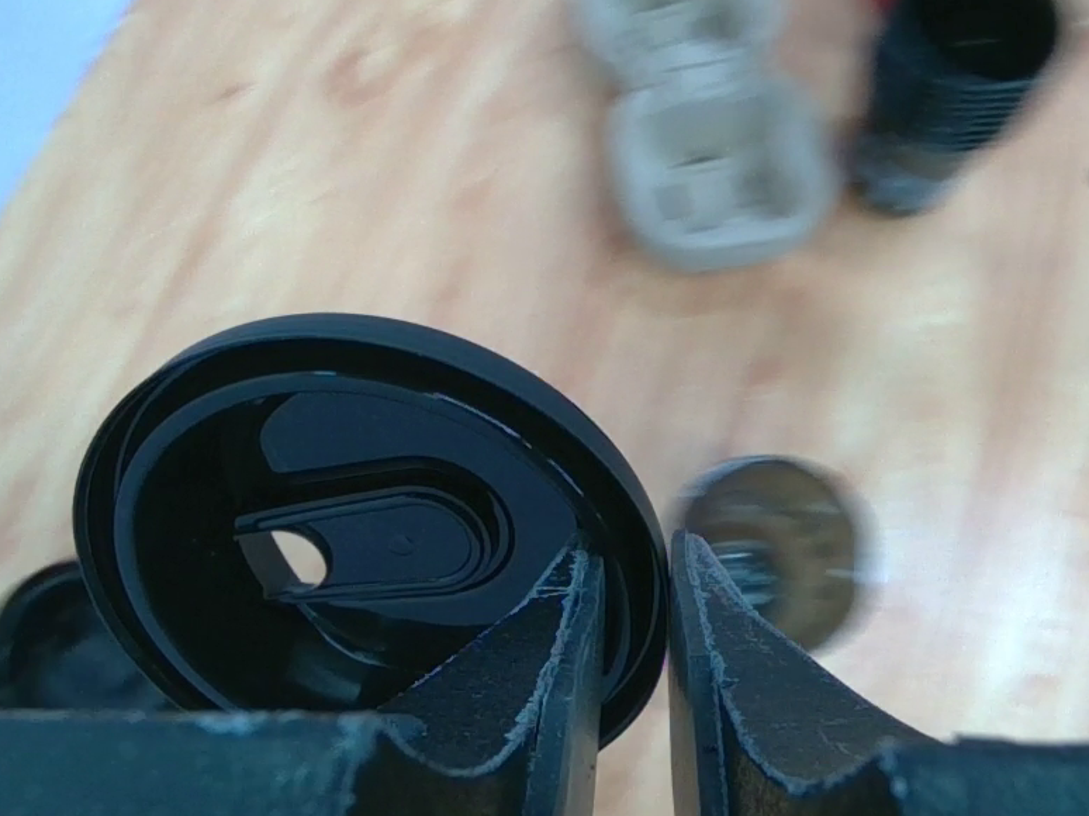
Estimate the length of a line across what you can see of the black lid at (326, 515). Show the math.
Actual size ≈ 9.4 cm
Opposite edges: (76, 496), (661, 542)
Size in pixels = √((661 − 76)² + (542 − 496)²) = 587 px
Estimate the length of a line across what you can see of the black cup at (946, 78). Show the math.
Actual size ≈ 7.2 cm
Opposite edges: (875, 43), (1015, 113)
Size in pixels = √((1015 − 875)² + (113 − 43)²) = 157 px
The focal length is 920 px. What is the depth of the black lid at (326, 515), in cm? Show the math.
Depth = focal length × actual size ÷ size in pixels = 920 × 9.4 ÷ 587 = 14.7 cm
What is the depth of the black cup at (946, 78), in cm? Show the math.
Depth = focal length × actual size ÷ size in pixels = 920 × 7.2 ÷ 157 = 42.2 cm
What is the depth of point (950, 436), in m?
0.507
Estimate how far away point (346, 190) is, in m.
0.533
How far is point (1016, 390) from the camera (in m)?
0.517
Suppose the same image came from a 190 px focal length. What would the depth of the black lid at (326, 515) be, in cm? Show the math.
Depth = focal length × actual size ÷ size in pixels = 190 × 9.4 ÷ 587 = 3.0 cm
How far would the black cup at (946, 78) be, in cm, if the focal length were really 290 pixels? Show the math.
Depth = focal length × actual size ÷ size in pixels = 290 × 7.2 ÷ 157 = 13.3 cm
